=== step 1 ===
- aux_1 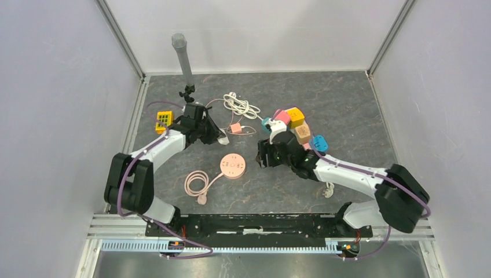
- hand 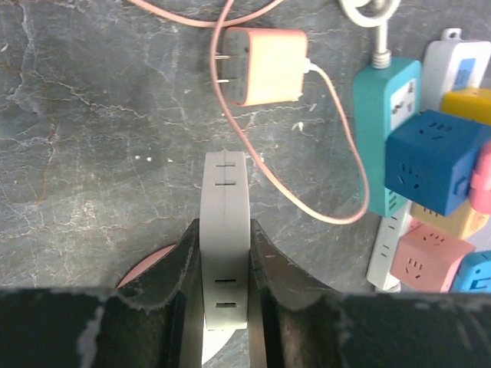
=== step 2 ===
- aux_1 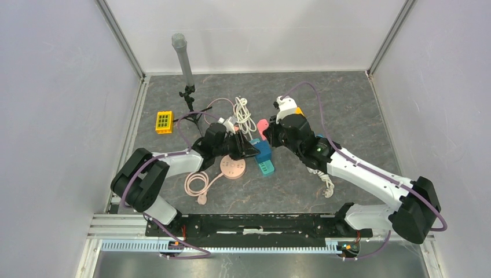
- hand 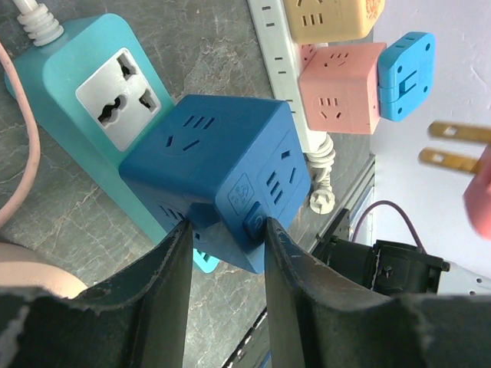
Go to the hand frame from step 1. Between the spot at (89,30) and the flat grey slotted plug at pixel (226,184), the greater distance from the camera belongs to the spot at (89,30).
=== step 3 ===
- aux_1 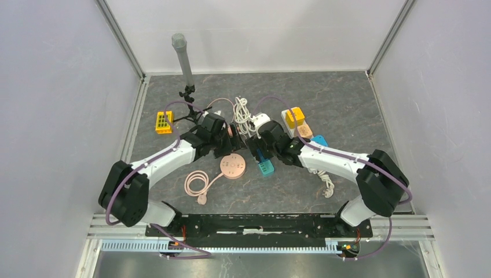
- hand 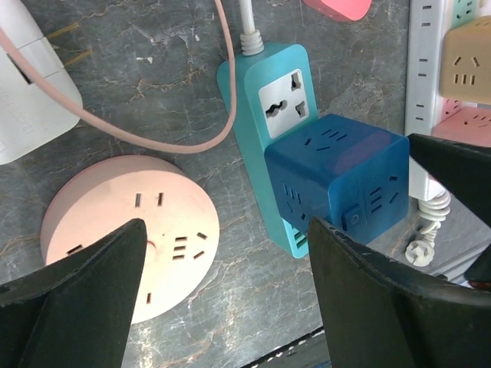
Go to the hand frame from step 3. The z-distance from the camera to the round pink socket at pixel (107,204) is 6.5 inches.
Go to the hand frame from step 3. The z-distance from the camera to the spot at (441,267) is 21.4 inches.
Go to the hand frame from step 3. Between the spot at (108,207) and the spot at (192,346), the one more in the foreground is the spot at (108,207).
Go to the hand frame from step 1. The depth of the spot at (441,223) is 14.0 inches.
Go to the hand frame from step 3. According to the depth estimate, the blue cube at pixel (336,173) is 6.7 inches from the camera.
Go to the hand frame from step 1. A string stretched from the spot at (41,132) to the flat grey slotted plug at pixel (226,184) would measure 3.8 inches.
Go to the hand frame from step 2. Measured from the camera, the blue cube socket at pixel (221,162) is 4.9 inches away.
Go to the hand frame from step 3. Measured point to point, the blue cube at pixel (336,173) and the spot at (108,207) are 4.6 inches apart.
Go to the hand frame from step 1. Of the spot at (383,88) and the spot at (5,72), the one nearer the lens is the spot at (5,72).
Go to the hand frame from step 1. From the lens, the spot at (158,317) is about 1.7 inches away.
